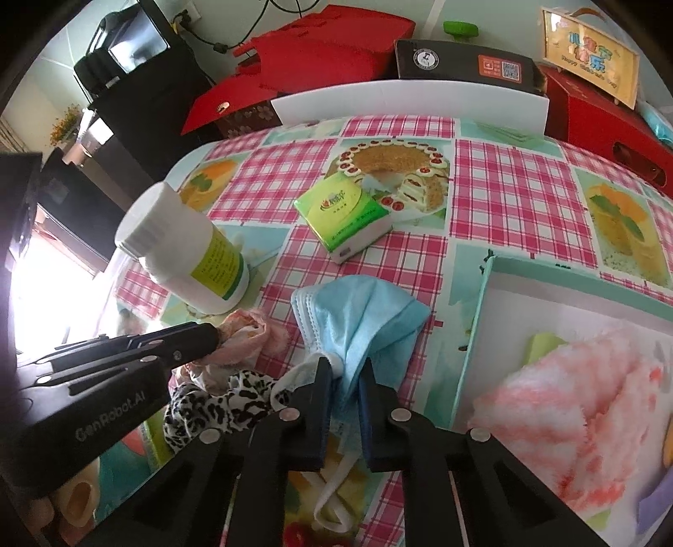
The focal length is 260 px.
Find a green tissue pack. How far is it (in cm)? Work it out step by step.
Pixel: (343, 215)
Edges: (314, 234), (370, 195)
Apparent size = sqrt((370 - 314)^2 + (234 - 195)^2) = 68 px
True size: about 4.5 cm
Distance = focal length * true size / apparent size = 260 * 4.5 / 68 = 17.2 cm
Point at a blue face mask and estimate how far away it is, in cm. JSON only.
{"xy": [362, 312], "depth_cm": 12.3}
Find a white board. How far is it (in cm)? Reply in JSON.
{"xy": [412, 103], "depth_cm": 25.0}
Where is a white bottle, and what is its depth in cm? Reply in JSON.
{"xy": [185, 248], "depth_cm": 13.1}
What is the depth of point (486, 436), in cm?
6.3
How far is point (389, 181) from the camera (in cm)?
19.5
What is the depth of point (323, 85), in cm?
27.6
